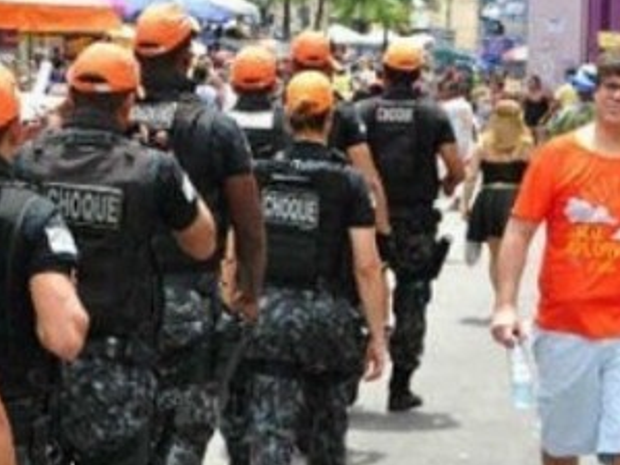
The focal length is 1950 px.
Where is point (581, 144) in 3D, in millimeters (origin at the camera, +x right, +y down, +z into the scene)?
(949, -309, 6896)

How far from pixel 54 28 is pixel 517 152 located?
900 cm

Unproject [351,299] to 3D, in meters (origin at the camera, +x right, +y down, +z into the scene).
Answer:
(0.16, 0.26, 7.59)

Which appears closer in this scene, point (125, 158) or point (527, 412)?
point (125, 158)

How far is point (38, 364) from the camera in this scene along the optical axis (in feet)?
15.8

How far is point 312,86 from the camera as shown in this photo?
7618 millimetres

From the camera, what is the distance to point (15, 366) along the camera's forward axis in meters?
4.76

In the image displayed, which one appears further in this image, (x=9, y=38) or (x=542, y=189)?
(x=9, y=38)

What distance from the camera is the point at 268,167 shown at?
25.3 ft

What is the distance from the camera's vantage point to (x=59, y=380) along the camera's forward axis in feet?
16.8

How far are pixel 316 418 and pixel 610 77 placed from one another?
1.78 m

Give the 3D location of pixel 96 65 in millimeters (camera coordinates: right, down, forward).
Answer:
(-631, -494, 5733)

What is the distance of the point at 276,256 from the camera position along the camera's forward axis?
24.7ft

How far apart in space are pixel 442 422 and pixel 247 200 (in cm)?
409

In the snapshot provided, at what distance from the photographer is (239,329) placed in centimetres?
692

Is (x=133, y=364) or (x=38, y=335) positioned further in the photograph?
(x=133, y=364)

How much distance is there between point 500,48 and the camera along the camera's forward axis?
53.9 meters

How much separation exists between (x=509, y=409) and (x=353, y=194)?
3568 mm

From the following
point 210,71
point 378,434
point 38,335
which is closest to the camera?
point 38,335

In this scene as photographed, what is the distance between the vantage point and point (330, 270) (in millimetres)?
7541

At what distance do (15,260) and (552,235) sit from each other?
2.74 metres

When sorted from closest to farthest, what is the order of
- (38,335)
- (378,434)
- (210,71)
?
1. (38,335)
2. (378,434)
3. (210,71)

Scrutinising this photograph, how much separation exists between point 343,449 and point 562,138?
1.56 metres
